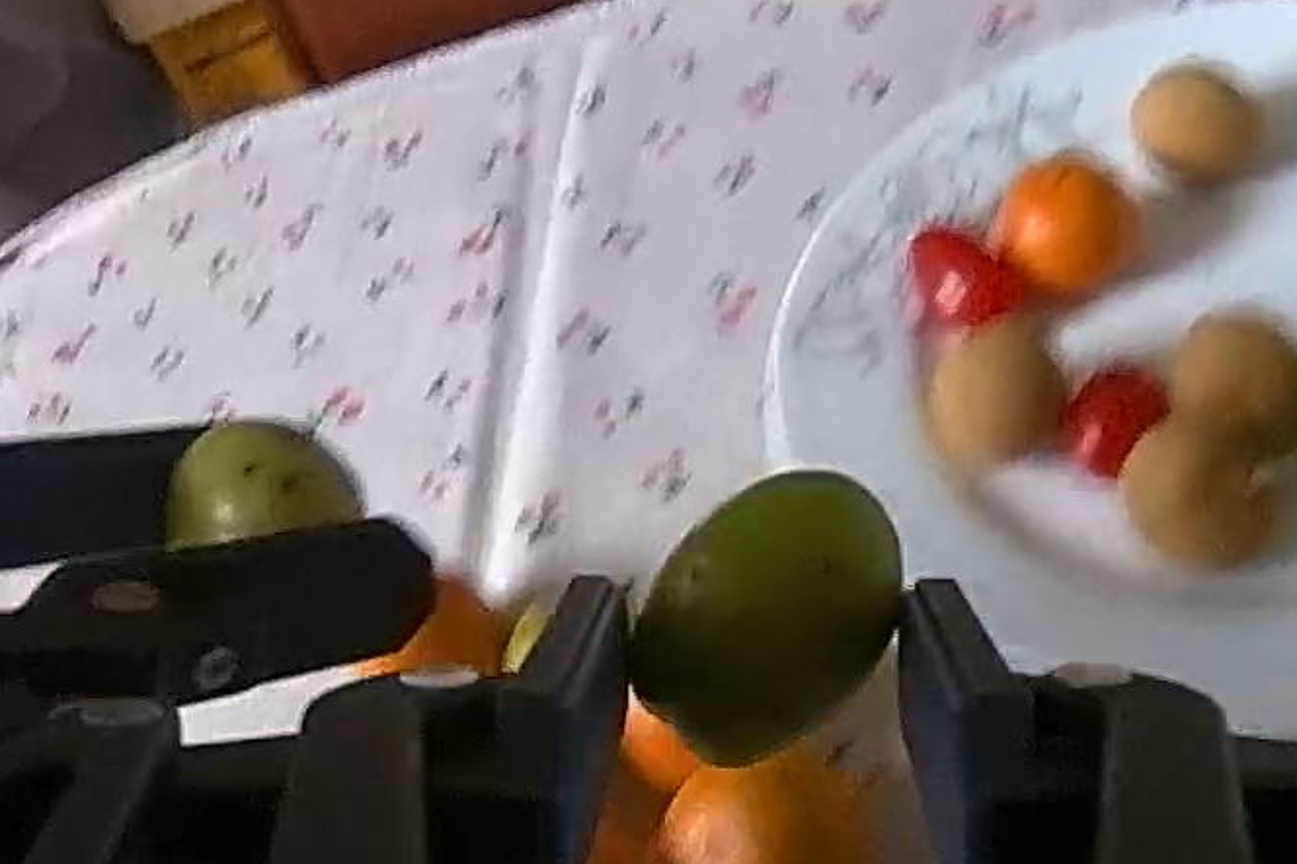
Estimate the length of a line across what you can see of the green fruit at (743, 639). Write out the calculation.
Physical size ≈ 3.1 cm
Edge pixels: (665, 718), (878, 506)
Apparent size = √((878 - 665)² + (718 - 506)²) = 301 px
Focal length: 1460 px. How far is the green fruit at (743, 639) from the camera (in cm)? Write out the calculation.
Distance = focal length · physical size / apparent size = 1460 · 3.1 / 301 = 15.0 cm
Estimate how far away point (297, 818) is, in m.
0.077
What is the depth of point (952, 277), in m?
0.310
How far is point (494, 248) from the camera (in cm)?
40.4
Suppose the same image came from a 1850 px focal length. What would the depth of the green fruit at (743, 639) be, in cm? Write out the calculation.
Distance = focal length · physical size / apparent size = 1850 · 3.1 / 301 = 19.1 cm
